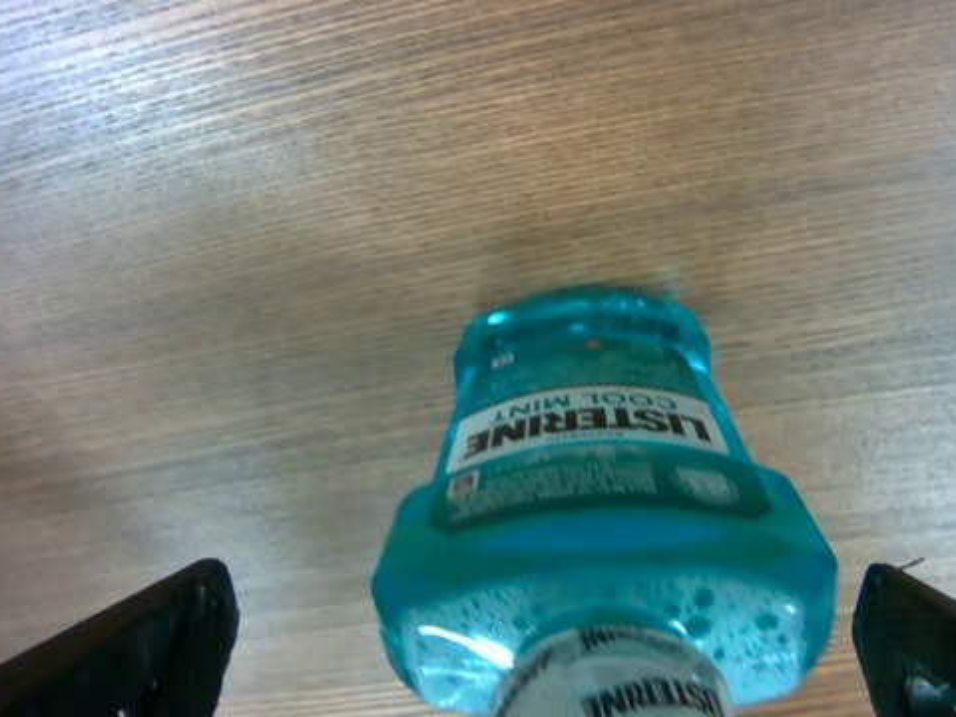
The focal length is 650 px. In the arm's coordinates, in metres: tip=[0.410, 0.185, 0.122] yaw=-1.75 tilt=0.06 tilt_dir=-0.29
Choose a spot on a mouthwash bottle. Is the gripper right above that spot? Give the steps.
Mouthwash bottle: pixel (606, 574)
Going straight down, the gripper lands at: (544, 485)
Offset right in the picture ≈ 0.011 m
Offset up in the picture ≈ -0.008 m
Picture right, in the arm's axes = (cos(yaw), sin(yaw)) = (cos(-1.75), sin(-1.75)) = (-0.178, -0.984)
Picture up, in the arm's axes = (-sin(yaw), cos(yaw)) = (0.984, -0.178)
Move = offset right × picture right + offset up × picture up = 0.011 × (-0.178, -0.984) + (-0.008) × (0.984, -0.178) = (-0.010, -0.009) m
Target = tip + move = (0.410, 0.185) + (-0.010, -0.009) = (0.400, 0.176) m
Length of the move = √((-0.010)² + (-0.009)²) = 0.013 m
Lined up (within 0.02 m)? 0.013 < 0.02, so yes
